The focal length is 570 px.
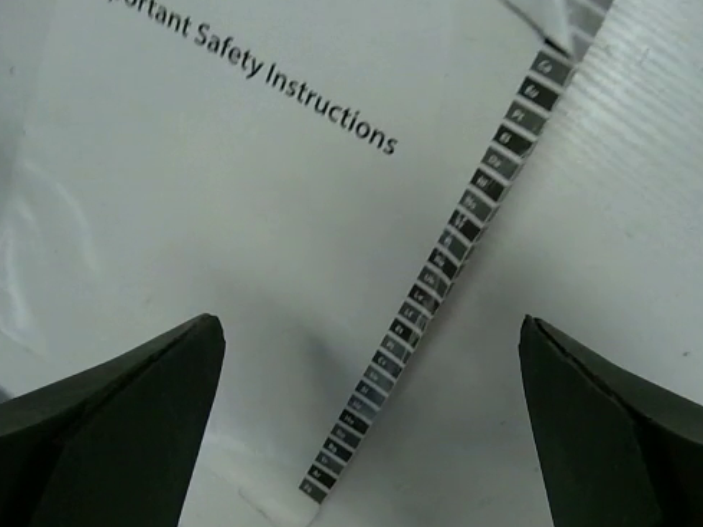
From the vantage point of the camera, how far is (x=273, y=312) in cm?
22.8

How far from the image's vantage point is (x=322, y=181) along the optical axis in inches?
7.96

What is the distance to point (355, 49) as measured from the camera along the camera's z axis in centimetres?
18.4

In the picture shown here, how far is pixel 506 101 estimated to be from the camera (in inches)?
6.46

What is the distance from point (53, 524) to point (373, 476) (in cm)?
18.0

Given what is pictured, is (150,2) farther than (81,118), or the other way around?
(81,118)

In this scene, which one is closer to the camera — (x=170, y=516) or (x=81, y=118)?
(x=170, y=516)

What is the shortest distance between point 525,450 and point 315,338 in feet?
0.32

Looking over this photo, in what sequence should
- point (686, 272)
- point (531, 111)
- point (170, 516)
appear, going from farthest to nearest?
point (686, 272), point (531, 111), point (170, 516)

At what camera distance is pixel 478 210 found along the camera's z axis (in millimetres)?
176

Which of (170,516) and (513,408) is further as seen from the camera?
(513,408)

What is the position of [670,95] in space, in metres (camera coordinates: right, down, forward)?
(0.109, -0.057, 0.184)

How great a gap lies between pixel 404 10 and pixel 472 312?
111mm

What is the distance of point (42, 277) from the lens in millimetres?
258

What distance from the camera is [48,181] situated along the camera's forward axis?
246 mm

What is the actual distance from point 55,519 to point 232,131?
156mm

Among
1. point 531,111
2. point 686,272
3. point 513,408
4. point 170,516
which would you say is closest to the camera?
point 170,516

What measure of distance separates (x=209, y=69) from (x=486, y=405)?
0.17 meters

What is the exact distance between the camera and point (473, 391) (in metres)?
0.22

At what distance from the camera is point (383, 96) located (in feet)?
0.60

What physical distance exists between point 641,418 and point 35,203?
25.2 cm

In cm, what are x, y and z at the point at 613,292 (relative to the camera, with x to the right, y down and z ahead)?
(9.7, 1.1, 20.1)

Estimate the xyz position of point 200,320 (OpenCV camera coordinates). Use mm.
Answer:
(-37, 14, 142)
